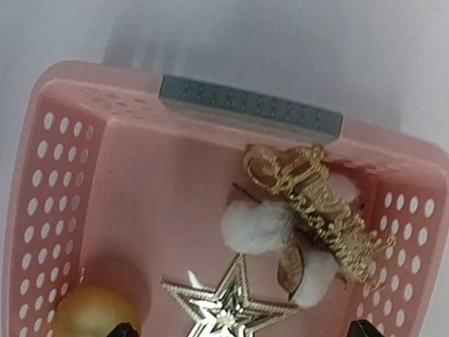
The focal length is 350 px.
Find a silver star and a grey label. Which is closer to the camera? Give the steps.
Silver star: pixel (228, 312), depth ≈ 22.0 cm
Grey label: pixel (251, 106), depth ≈ 14.5 cm
Compare the depths: 14.5 < 22.0
Answer: grey label
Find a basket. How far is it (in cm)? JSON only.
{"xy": [66, 185], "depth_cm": 18.6}
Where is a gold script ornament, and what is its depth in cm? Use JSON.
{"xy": [329, 211], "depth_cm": 19.6}
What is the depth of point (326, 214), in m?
0.199
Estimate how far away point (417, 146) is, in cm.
14.6
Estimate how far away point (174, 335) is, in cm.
22.0
